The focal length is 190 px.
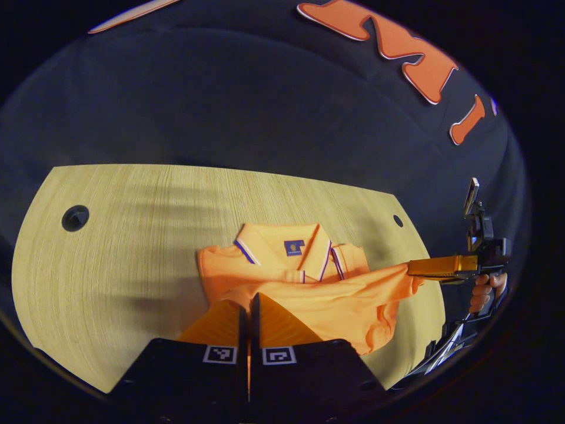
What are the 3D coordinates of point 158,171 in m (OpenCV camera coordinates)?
(-0.236, -0.092, 0.300)

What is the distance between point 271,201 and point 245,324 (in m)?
0.29

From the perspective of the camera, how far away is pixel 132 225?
215 mm

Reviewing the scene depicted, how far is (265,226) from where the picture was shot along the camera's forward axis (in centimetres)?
31.5

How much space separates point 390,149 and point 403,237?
0.30 m

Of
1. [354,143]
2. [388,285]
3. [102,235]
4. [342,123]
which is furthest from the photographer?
[354,143]

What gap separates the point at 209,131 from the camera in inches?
10.14

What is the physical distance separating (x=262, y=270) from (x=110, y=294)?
0.715ft

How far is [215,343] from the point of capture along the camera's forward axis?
0.07m

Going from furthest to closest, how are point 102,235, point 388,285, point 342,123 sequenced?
point 342,123
point 388,285
point 102,235

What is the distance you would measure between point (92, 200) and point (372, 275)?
0.49m

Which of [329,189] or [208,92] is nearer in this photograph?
[208,92]

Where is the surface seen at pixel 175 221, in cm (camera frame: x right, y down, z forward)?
(-16.2, 1.7, 25.4)

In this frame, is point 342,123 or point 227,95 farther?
point 342,123

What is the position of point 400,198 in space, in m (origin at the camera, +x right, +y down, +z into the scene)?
(0.522, -0.070, 0.707)

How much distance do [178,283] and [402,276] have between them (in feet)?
1.15

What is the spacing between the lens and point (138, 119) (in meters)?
0.18

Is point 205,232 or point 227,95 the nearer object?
point 227,95

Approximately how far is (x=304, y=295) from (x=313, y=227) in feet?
0.56

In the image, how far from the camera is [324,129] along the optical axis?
12.74 inches

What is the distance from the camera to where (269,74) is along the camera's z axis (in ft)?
0.65

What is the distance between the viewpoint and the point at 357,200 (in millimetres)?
520

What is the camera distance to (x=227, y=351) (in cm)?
5.7
